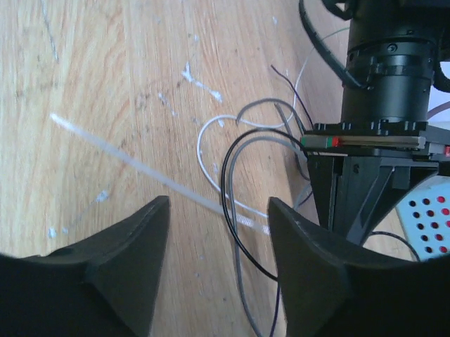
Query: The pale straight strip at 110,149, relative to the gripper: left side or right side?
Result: Left.
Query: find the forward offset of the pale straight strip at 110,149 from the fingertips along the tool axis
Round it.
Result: 3 cm.
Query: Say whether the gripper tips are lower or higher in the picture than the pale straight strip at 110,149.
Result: Lower.
